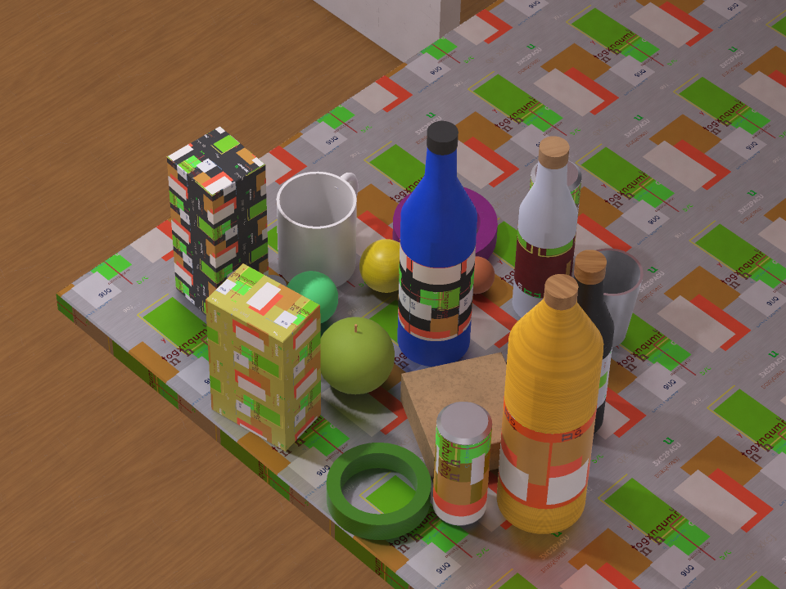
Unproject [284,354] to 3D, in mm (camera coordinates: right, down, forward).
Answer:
(-104, 58, 2423)

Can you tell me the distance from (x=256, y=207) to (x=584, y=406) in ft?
1.416

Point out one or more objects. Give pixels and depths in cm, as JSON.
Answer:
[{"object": "bottle", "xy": [544, 227], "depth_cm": 254.9}, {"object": "ball", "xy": [381, 265], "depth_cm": 263.9}]

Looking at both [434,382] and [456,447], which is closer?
[456,447]

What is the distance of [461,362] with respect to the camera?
2.558m

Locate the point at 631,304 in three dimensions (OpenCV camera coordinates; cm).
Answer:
(24.5, 1.0, 258.6)

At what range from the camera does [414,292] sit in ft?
8.324

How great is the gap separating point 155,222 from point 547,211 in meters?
1.560

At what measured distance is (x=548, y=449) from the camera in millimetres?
2370

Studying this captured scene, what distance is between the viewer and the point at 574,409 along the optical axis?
7.654ft

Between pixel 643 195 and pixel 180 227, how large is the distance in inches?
20.93

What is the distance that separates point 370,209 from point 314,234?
16.2cm

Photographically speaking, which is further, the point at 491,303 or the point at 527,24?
the point at 527,24

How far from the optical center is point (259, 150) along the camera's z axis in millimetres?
4120

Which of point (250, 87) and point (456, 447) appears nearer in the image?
point (456, 447)

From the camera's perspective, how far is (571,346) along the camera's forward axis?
7.503 ft

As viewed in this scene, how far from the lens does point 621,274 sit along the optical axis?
2616mm

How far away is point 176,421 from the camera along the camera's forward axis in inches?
146.90
